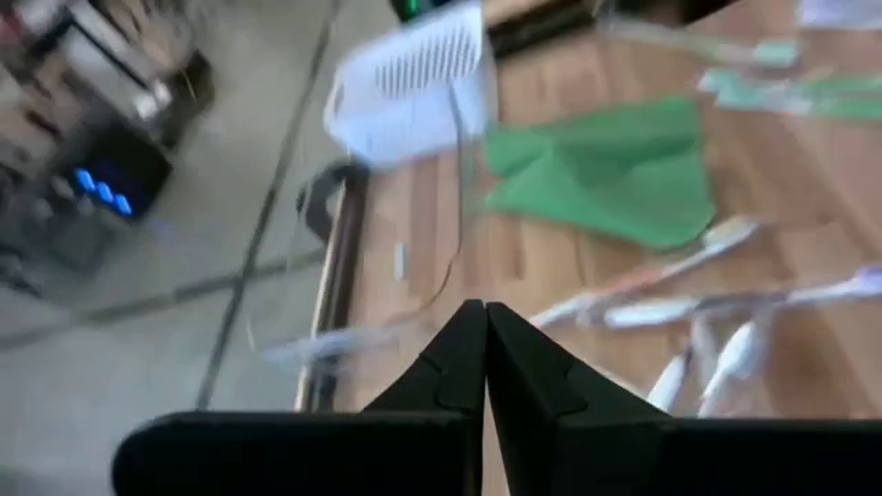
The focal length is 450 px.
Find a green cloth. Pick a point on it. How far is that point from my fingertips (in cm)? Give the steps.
Where the fingertips would meet: pixel (485, 329), depth: about 11.0 cm
Green cloth: pixel (601, 171), depth: about 38.4 cm
Ahead = object depth - fingertip depth = 38.4 - 11.0 = 27.4 cm
Right of the fingertips: about 12.6 cm
Down from the fingertips: about -8.8 cm
Total distance = sqrt(ahead^2 + right^2 + down^2) = sqrt(27.4^2 + 12.6^2 + (-8.8)^2) = 31.4 cm
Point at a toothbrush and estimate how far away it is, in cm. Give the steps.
Position in the image: (724, 236)
Opposite edges: (546, 326), (756, 222)
Size in the image = sqrt((756 - 546)^2 + (326 - 222)^2) = 234 px
Real size: about 16.9 cm
Depth = focal length * real size / size in the image = 450 * 16.9 / 234 = 32.5 cm
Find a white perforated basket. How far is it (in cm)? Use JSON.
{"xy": [390, 117], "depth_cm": 48.4}
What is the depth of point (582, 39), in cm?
54.0
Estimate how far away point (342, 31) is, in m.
3.445
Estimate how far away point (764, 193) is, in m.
0.334
